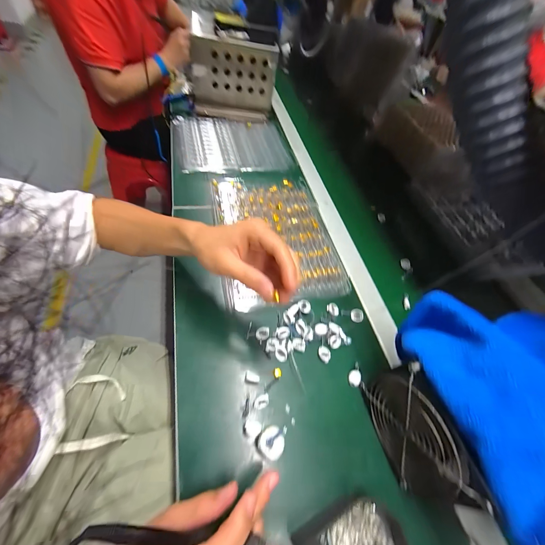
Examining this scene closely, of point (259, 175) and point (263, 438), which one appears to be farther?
point (259, 175)

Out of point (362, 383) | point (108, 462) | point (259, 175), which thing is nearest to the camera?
point (362, 383)

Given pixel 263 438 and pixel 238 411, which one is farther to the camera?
pixel 238 411

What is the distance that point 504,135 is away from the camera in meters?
0.261

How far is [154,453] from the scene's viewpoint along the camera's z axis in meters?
0.389

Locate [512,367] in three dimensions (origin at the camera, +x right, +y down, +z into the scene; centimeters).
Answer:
(19.6, 7.7, 20.0)

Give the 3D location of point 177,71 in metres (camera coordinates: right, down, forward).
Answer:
(-0.262, -0.557, 0.677)

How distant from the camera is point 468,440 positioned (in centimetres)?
20.1

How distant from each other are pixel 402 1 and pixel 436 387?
71.27 inches

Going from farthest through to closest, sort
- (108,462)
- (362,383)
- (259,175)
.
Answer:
(259,175), (108,462), (362,383)

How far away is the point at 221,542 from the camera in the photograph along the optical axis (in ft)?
0.562

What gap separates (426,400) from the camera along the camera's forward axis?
0.233 m

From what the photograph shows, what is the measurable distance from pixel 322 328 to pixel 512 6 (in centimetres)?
38.6

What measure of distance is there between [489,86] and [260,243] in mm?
283

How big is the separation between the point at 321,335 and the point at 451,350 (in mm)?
161

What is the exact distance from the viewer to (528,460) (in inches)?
7.04

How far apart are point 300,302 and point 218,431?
0.196m

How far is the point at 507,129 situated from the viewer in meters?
0.258

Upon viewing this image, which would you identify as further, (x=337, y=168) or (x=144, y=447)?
(x=337, y=168)

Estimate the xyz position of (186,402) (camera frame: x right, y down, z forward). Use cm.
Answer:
(-10.3, 15.6, 29.2)

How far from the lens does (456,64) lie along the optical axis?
0.846 feet

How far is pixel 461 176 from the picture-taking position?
23.01 inches

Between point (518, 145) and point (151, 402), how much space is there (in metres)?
0.623
